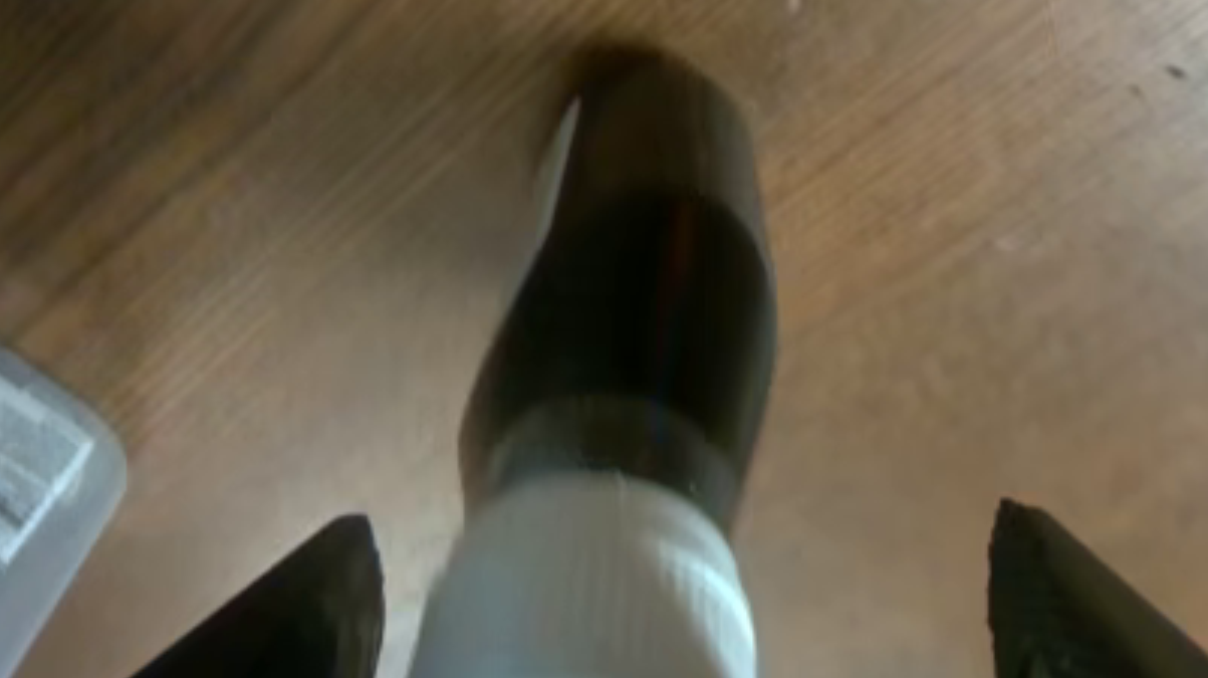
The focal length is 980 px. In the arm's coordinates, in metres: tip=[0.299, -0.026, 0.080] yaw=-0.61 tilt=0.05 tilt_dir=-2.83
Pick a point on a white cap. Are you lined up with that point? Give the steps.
White cap: pixel (585, 646)
Where the gripper would land: (664, 181)
Gap right in the picture: about -0.004 m
Gap up in the picture: about 0.011 m, after correcting for the viewing angle (in raw pixels, the point is below the landing spot)
Picture right, in the arm's axes = (cos(yaw), sin(yaw)) = (cos(-0.61), sin(-0.61)) = (0.820, -0.573)
Picture up, in the arm's axes = (-sin(yaw), cos(yaw)) = (0.573, 0.820)
Move = gap right * picture right + gap up * picture up = -0.004 * (0.820, -0.573) + 0.011 * (0.573, 0.820) = (0.003, 0.011) m
New position = tip + move = (0.299, -0.026) + (0.003, 0.011) = (0.302, -0.015) m
Length of the move = sqrt(0.003^2 + 0.011^2) = 0.011 m
Lined up (within 0.02 m)? 0.011 < 0.02, so yes
